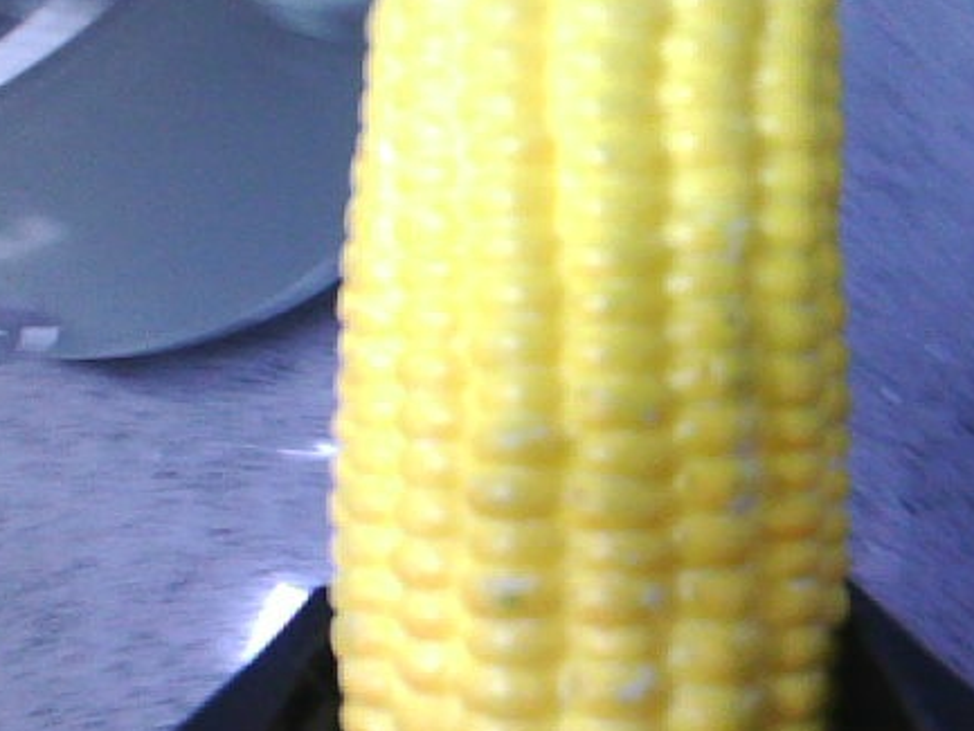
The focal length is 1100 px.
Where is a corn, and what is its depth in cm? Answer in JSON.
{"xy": [599, 363], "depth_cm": 8.1}
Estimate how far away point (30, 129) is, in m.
0.203
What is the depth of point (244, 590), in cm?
30.7
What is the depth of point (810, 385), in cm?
8.8
